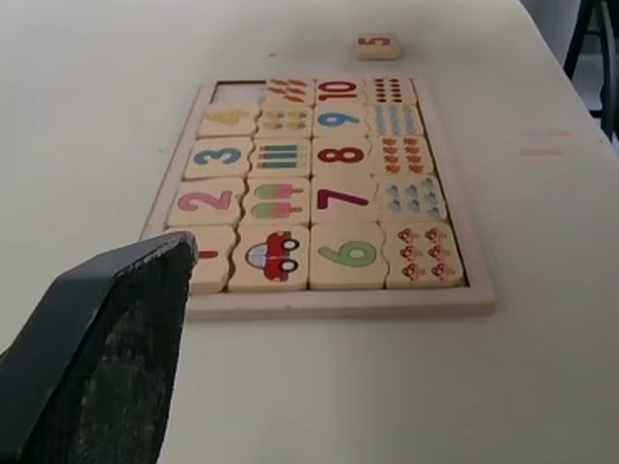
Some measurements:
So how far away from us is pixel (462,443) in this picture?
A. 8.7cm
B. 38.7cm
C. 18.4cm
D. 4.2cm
C
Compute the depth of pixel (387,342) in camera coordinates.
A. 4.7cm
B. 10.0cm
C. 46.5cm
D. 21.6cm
D
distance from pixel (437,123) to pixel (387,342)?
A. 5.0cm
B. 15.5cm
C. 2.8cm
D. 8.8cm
B
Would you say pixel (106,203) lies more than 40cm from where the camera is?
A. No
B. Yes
A
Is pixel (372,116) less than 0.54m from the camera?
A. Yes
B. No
A
